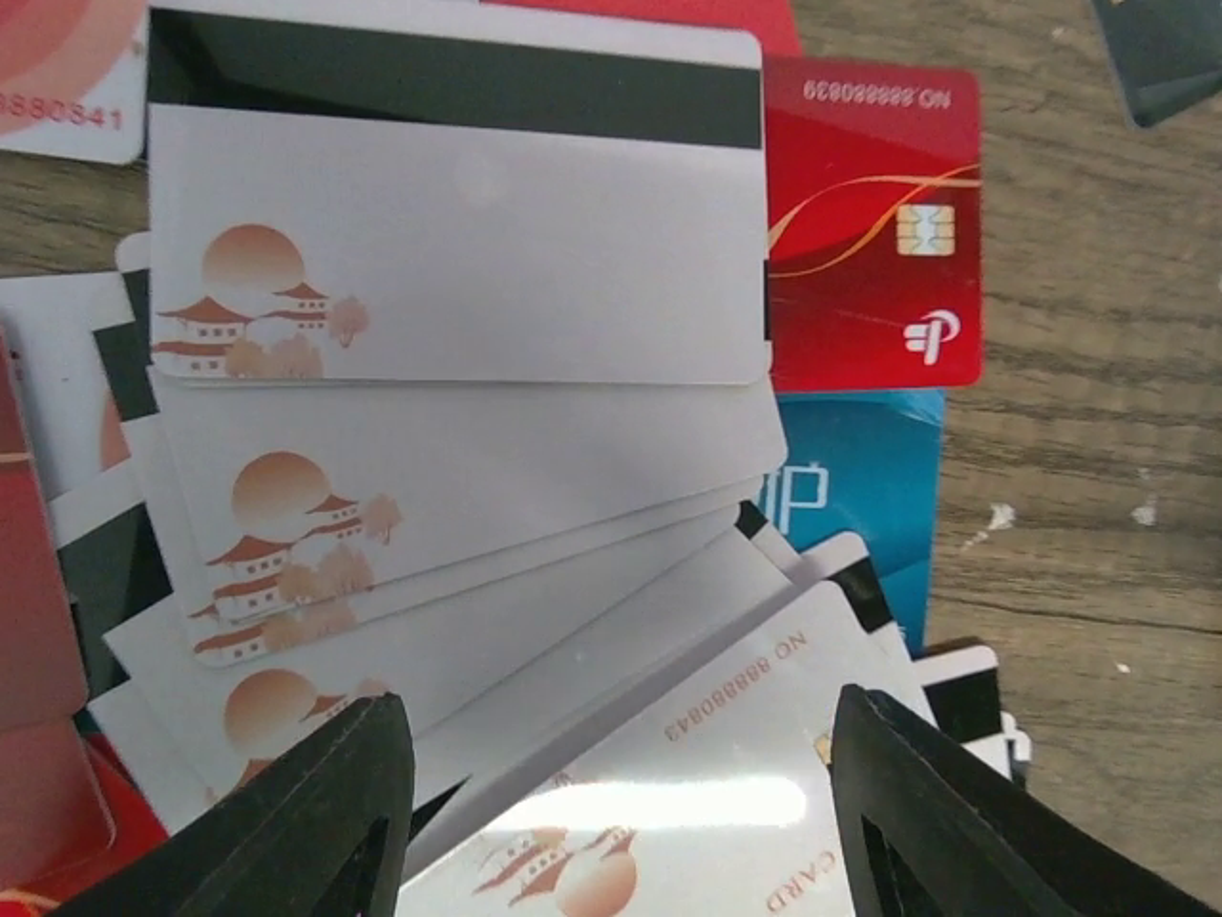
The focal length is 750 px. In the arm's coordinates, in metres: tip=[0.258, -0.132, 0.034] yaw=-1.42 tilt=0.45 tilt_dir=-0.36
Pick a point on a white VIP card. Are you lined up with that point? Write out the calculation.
White VIP card: pixel (506, 249)
Going straight down, the gripper lands at: (592, 685)
Gap right in the picture ≈ -0.011 m
Gap up in the picture ≈ 0.064 m
Picture right, in the arm's axes = (cos(yaw), sin(yaw)) = (cos(-1.42), sin(-1.42)) = (0.150, -0.989)
Picture up, in the arm's axes = (-sin(yaw), cos(yaw)) = (0.989, 0.150)
Move = gap right * picture right + gap up * picture up = -0.011 * (0.150, -0.989) + 0.064 * (0.989, 0.150) = (0.062, 0.020) m
Target = tip + move = (0.258, -0.132) + (0.062, 0.020) = (0.320, -0.112) m
Distance to move = sqrt(0.062^2 + 0.020^2) = 0.065 m
Lined up (within 0.02 m)? 0.065 >= 0.02, so no
